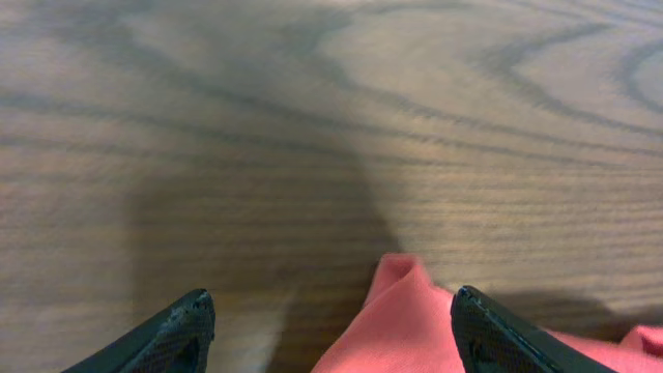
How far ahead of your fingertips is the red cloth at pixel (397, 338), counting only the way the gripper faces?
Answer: 2.1 cm
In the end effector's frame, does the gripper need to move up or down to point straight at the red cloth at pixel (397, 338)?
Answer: Down
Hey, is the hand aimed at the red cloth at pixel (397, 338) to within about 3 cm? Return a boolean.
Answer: False
